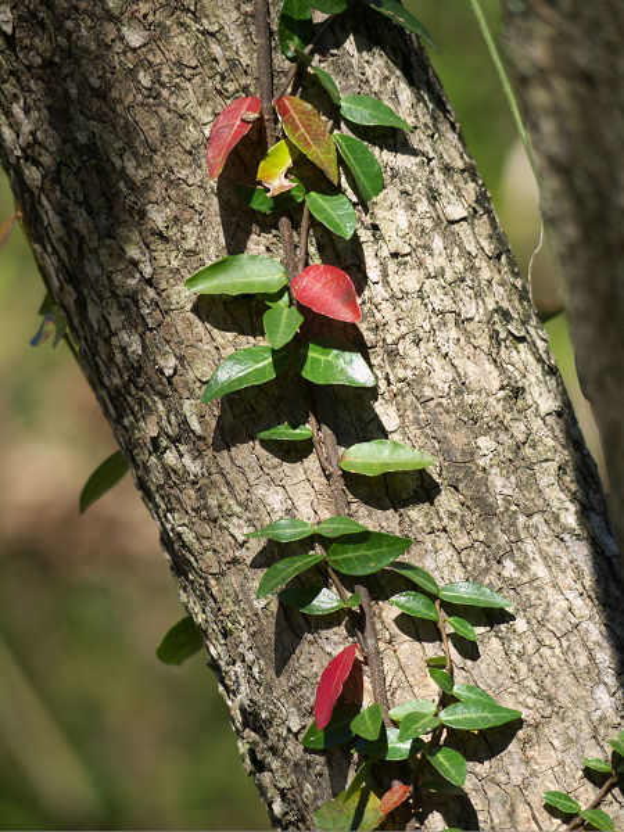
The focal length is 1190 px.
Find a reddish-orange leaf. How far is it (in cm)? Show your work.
Pixel: (309, 133)
Edge pixels: (283, 96), (337, 183)
Apparent span = √((337 - 283)² + (183 - 96)²) = 102 px
Physical span ≈ 3.9 cm
Depth = focal length × physical span / apparent span = 1190 × 3.9 / 102 = 45.5 cm
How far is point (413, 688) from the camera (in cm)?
45.9
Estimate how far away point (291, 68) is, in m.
0.46
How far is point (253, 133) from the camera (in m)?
0.46
